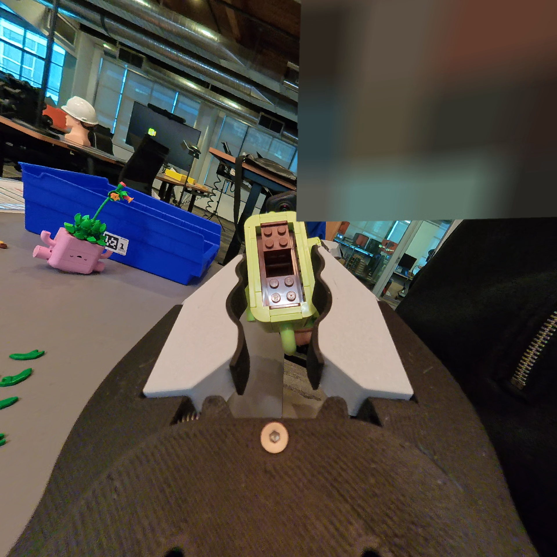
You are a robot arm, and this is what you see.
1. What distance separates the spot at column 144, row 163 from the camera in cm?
Close to 198 cm.
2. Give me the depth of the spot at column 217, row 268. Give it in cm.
It's about 60 cm away.
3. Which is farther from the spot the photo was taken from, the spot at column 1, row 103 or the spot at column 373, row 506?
The spot at column 1, row 103 is the more distant one.
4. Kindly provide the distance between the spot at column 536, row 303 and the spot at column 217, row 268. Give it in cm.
About 56 cm, straight-line.
